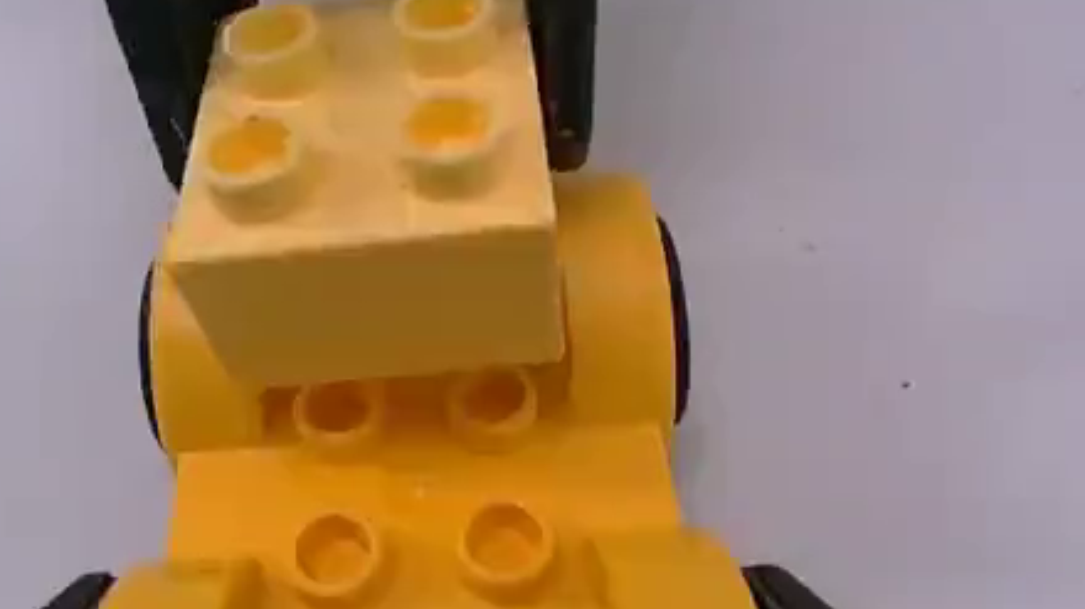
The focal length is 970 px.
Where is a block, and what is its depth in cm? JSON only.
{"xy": [361, 230], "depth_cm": 8.0}
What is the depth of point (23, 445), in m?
0.132
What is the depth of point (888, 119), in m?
0.152
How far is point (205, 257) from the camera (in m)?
0.080
